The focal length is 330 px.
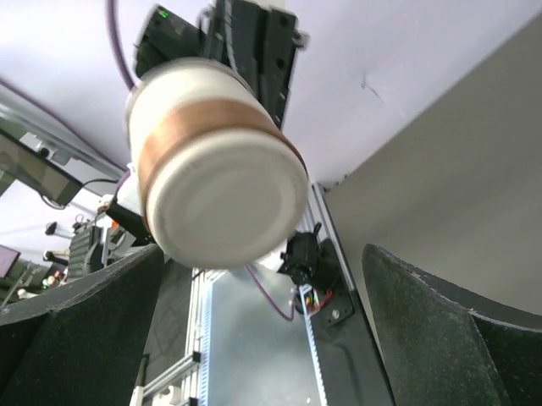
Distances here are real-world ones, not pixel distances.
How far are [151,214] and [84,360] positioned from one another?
53 mm

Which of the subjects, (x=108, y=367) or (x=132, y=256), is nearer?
(x=108, y=367)

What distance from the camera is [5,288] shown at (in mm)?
2932

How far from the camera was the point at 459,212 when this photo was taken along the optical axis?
0.554 metres

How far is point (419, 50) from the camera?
0.721 metres

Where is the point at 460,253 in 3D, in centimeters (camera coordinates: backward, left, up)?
(-52.0, -29.9, -7.5)

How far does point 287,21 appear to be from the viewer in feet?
0.788

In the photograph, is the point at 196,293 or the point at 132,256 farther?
the point at 196,293

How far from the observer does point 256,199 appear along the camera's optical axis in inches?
5.20

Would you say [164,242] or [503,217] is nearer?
[164,242]

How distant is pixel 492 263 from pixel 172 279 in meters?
2.921

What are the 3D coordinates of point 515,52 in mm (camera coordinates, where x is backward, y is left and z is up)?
(-632, -471, 295)

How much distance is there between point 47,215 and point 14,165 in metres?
3.046

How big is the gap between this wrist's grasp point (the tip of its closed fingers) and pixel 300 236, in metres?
0.487

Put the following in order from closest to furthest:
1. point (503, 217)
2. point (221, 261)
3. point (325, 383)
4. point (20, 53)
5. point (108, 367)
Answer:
point (108, 367), point (221, 261), point (503, 217), point (325, 383), point (20, 53)

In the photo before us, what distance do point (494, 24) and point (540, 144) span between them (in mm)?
348

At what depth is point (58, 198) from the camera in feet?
2.654

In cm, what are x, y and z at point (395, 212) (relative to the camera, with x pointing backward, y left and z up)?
(-65.8, -24.7, -1.4)

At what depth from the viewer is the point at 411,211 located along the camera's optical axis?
0.632 m

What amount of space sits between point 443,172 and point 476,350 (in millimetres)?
626

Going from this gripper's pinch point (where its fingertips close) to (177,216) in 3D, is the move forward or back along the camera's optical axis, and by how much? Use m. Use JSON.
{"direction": "back", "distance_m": 0.025}

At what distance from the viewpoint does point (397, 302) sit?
4.28 inches

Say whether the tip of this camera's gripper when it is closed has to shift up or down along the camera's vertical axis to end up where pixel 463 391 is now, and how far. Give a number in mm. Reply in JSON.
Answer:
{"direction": "down", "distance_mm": 21}

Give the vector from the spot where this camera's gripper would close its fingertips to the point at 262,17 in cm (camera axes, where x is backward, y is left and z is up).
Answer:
(-8.9, 0.2, 15.7)

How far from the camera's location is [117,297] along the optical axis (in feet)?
0.335

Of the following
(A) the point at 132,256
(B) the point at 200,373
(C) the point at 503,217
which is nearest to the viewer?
(A) the point at 132,256

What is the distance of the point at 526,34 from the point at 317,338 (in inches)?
28.25
